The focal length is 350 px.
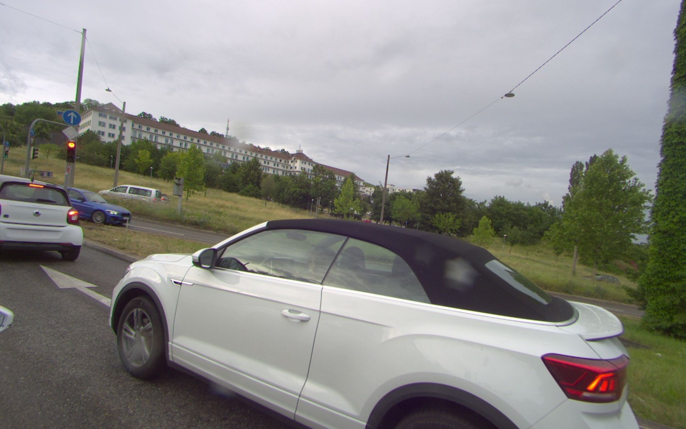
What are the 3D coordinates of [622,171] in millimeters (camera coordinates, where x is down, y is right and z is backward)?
(-3852, 20973, -26594)

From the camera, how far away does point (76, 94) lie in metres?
26.1

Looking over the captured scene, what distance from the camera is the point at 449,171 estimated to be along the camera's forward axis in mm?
77787

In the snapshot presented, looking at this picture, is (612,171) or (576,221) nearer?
(612,171)

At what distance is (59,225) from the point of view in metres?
6.86

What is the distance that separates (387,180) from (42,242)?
131 feet

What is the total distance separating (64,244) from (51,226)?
1.25 ft

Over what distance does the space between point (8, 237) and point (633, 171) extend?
33875 millimetres

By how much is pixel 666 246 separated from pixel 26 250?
15.3 m

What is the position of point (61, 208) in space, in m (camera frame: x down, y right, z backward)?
(-0.28, -5.55, -6.91)

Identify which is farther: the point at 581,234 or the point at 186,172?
the point at 186,172

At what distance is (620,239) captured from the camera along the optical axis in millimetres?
27296

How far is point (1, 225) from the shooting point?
241 inches

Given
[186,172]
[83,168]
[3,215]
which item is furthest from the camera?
[83,168]

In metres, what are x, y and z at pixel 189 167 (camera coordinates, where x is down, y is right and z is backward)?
(-6.98, -19.75, -45.01)

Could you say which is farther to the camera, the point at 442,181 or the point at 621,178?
the point at 442,181

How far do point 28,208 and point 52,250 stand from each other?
33.1 inches

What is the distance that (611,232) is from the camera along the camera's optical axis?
2515cm

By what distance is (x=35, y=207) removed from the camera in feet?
21.5

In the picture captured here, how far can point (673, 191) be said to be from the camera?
32.5ft

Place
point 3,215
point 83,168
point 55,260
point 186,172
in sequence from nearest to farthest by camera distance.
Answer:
point 3,215 → point 55,260 → point 186,172 → point 83,168

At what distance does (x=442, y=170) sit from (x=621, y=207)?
174 feet

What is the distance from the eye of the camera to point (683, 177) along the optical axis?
9800 mm
